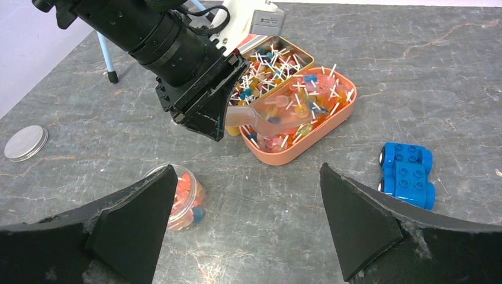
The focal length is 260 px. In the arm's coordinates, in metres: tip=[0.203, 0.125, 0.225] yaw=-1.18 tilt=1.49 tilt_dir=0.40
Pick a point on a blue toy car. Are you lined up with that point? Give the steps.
Blue toy car: at (405, 160)
Spot straight below the gripper: (282, 250)
Offset right in the picture ≈ 0.173 m
Offset up in the picture ≈ 0.100 m
Picture right, in the arm's axes = (cos(yaw), sin(yaw)) = (cos(-1.18), sin(-1.18)) = (0.381, -0.925)
Picture up, in the arm's axes = (-sin(yaw), cos(yaw)) = (0.925, 0.381)
Move = offset right × picture right + offset up × picture up = 0.173 × (0.381, -0.925) + 0.100 × (0.925, 0.381) = (0.158, -0.122) m
Target = tip + move = (0.203, 0.125) + (0.158, -0.122) = (0.361, 0.003) m
Length of the move = √(0.158² + (-0.122)²) = 0.200 m
Lined up (within 0.02 m)? 0.200 ≥ 0.02, so no
